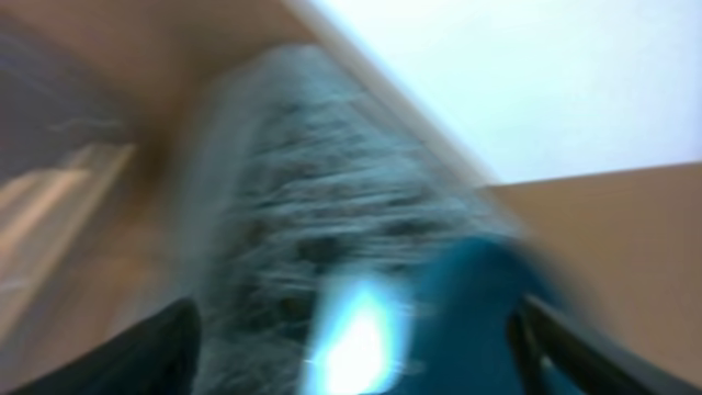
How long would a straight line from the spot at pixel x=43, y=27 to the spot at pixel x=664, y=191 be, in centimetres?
About 76.1 cm apart.

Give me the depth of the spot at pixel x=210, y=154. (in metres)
Estimated at 0.306 m.

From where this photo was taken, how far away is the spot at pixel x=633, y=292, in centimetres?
The depth is 51.9 cm.

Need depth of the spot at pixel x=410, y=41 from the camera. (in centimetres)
42.3 cm from the camera.

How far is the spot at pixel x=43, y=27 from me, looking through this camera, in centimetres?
Estimated at 23.3 cm.

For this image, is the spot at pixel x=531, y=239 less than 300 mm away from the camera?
no

